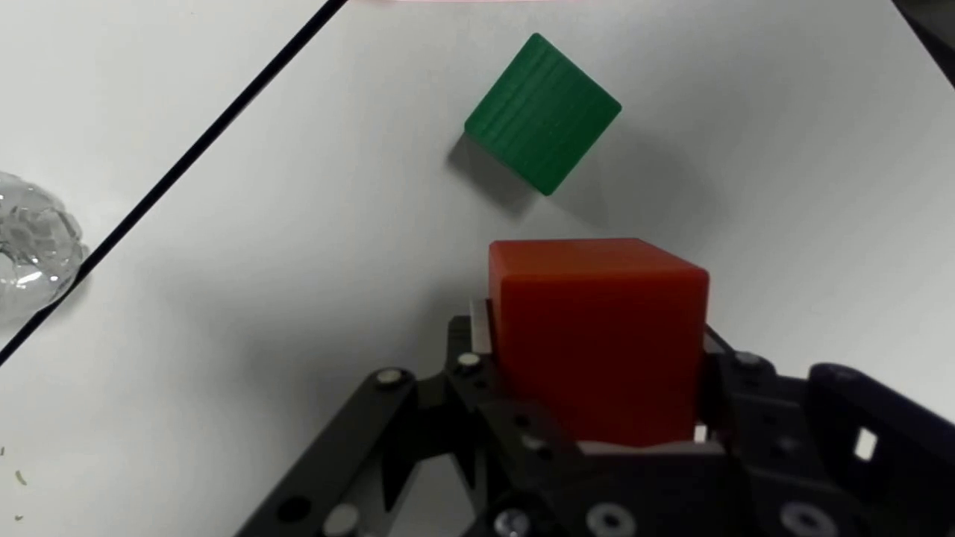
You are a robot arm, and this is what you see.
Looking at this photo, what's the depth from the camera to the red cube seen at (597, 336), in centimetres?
Roughly 13.0 centimetres.
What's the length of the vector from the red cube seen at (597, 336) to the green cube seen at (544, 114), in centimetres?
Roughly 12.0 centimetres.
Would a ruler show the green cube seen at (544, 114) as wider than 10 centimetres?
No.
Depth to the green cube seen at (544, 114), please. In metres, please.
Roughly 0.218 metres.
